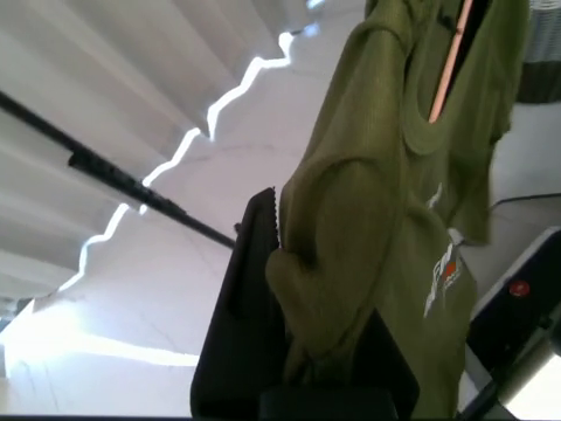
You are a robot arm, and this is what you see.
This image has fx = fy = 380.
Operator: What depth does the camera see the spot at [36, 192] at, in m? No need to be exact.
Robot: Roughly 1.26 meters from the viewpoint.
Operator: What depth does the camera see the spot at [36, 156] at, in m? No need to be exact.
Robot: Roughly 1.17 meters from the viewpoint.
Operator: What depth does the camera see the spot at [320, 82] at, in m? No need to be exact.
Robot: Roughly 1.39 meters from the viewpoint.
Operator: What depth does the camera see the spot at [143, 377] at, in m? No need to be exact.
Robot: Roughly 1.25 meters from the viewpoint.
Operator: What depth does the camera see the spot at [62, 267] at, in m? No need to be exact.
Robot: Roughly 1.47 meters from the viewpoint.
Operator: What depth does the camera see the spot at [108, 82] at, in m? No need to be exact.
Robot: Roughly 1.20 meters from the viewpoint.
